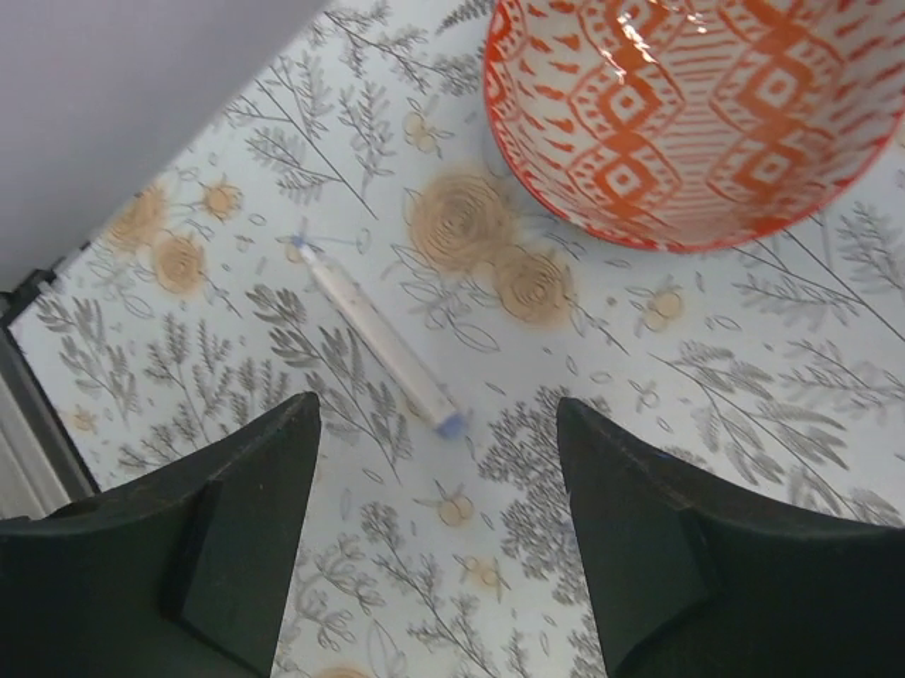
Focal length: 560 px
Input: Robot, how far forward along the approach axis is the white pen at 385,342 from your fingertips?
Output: about 6.8 cm
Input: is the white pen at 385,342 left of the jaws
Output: yes
